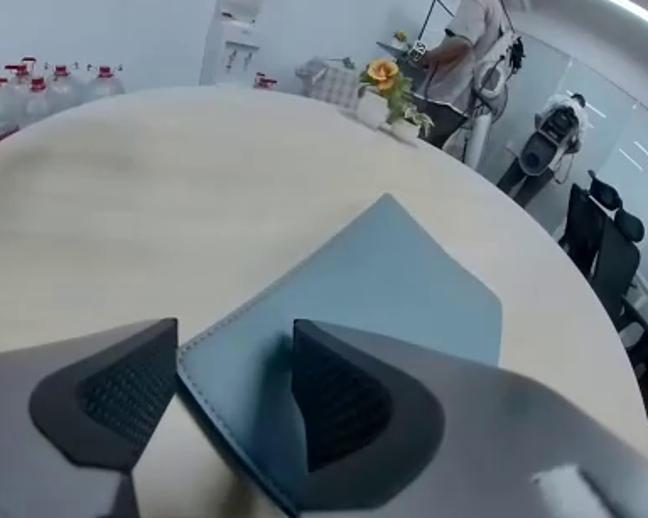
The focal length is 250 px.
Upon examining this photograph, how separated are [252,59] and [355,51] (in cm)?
119.7

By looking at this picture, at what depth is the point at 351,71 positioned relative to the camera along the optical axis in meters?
1.435

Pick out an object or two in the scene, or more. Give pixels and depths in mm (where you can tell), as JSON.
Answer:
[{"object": "notebook", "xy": [394, 269]}, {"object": "small flower pot", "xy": [380, 93], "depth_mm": 459}]

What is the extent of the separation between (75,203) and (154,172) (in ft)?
0.222

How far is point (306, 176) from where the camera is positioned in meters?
0.251

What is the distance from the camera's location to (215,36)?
108.1 cm

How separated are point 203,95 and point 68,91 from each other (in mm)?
1175

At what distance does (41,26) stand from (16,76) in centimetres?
43.4

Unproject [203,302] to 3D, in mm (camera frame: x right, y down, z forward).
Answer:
(-59, 24, 120)

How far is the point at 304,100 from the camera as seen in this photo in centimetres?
48.9

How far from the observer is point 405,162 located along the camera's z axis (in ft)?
1.384

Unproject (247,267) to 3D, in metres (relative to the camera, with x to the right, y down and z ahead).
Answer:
(-0.044, 0.006, 0.147)

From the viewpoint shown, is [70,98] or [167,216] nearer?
[167,216]

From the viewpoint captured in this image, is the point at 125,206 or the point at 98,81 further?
the point at 98,81

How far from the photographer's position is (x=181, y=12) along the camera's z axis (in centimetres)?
91.3

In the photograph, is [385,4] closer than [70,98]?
No

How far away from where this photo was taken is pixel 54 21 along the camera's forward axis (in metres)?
0.452

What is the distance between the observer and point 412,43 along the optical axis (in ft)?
7.294
